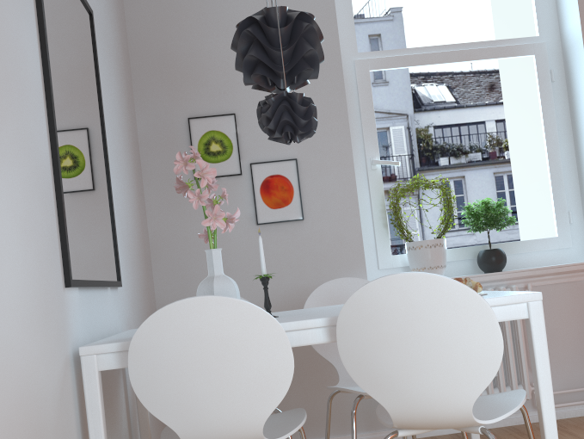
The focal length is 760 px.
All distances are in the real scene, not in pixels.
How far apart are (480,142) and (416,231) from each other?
62 cm

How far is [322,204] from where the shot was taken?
3.99 meters

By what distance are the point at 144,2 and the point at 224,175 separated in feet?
3.26

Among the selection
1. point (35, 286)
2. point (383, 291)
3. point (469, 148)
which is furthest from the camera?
point (469, 148)

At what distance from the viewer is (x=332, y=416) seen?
389 centimetres

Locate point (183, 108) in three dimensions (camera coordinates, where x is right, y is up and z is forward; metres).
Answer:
(-0.56, 0.57, 3.99)

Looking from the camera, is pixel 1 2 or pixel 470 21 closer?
pixel 1 2

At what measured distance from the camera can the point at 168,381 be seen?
6.49 ft

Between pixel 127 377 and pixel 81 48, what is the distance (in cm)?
119

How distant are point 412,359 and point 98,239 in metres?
1.17

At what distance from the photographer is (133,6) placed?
4.03m

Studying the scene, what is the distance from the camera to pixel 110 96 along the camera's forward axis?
10.6 feet

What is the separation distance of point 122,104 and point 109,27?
344mm

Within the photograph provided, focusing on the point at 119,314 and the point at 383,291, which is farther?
the point at 119,314

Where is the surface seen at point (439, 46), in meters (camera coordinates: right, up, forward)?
(0.82, 0.97, 4.28)

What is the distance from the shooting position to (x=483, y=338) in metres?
1.88

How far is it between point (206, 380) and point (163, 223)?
6.73 feet

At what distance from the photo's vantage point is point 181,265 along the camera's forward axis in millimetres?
3922

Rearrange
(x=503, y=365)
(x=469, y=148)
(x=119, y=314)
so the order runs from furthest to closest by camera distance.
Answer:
(x=469, y=148) > (x=503, y=365) > (x=119, y=314)

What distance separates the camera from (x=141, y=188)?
12.7 feet

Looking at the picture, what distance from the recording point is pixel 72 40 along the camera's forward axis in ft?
8.29

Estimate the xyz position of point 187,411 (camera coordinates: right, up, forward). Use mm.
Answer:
(-274, -507, 1997)

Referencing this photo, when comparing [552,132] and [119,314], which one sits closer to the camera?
[119,314]
